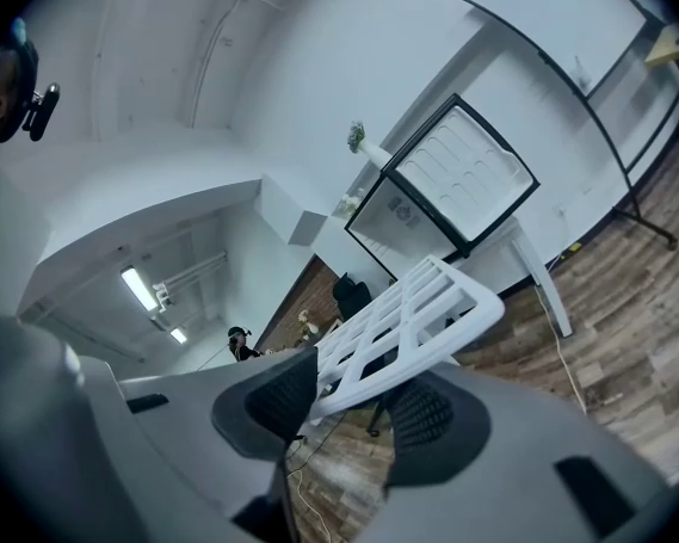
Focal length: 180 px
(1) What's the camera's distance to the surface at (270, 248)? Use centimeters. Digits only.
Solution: 208.8
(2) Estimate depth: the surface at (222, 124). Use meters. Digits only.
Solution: 1.399
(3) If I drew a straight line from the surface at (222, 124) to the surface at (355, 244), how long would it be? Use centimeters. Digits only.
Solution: 191.9
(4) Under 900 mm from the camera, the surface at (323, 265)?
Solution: Nope
